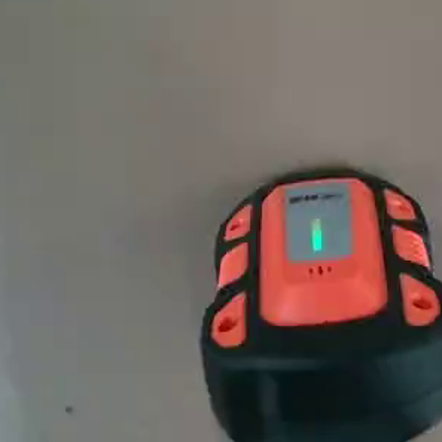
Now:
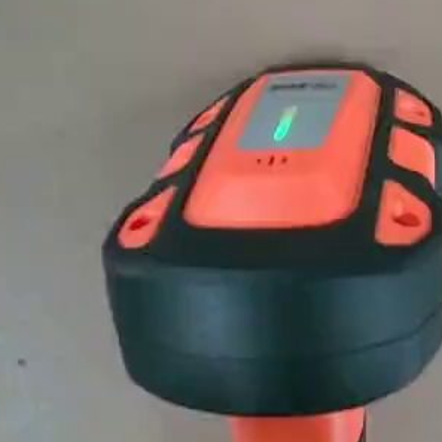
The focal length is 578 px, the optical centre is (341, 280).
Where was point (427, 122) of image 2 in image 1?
[412, 216]
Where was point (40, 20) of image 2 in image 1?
[95, 131]
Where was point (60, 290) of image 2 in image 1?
[104, 350]
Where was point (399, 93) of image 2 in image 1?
[386, 193]
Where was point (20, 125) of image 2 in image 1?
[75, 215]
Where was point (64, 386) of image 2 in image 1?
[105, 431]
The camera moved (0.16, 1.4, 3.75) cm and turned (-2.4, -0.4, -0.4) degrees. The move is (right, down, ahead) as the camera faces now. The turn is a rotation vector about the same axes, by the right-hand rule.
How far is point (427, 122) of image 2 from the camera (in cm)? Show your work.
Same point in image 1: (412, 216)
Lens distortion: small
Without the rotation = (412, 216) rotated by (2.4, 0.4, 0.4) degrees = (417, 192)
Shift in y = 192 - 122 = 70 px
Pixels from centre = 192 - 280 = -88 px
Depth = (focal length * move down - pixels from centre * move ahead) / shift = (578 * 1.4 - (-88) * 3.75) / 70 = (809.2 - (-330)) / 70 = 1139.2 / 70 = 16.3 cm
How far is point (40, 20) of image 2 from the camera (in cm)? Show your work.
Same point in image 1: (95, 131)
Lens distortion: small
Without the rotation = (95, 131) rotated by (2.4, 0.4, 0.4) degrees = (98, 104)
Shift in y = 104 - 20 = 84 px
Pixels from centre = 104 - 280 = -176 px
Depth = (focal length * move down - pixels from centre * move ahead) / shift = (578 * 1.4 - (-176) * 3.75) / 84 = (809.2 - (-660)) / 84 = 1469.2 / 84 = 17.5 cm
